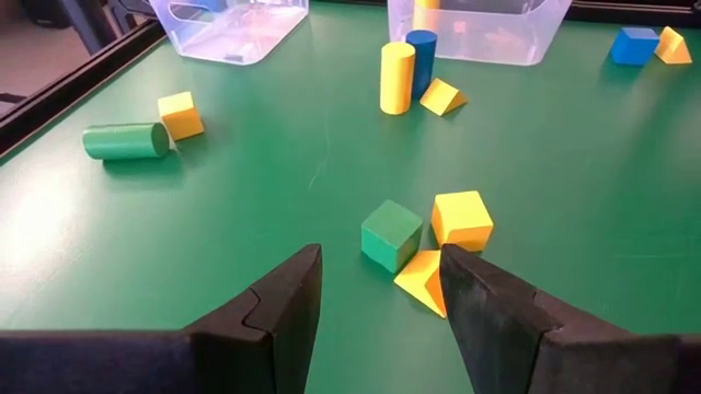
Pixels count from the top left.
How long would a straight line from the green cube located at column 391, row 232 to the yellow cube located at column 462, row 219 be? 0.047 m
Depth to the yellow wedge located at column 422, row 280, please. 0.217 m from the camera.
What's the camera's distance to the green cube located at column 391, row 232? Roughly 0.222 m.
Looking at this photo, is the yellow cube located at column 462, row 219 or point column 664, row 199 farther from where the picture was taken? Point column 664, row 199 is the farther one.
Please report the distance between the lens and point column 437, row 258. Roughly 0.226 m.
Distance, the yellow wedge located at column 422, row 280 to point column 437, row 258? About 0.019 m, straight-line.
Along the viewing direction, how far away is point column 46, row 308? Maybe 0.232 m.
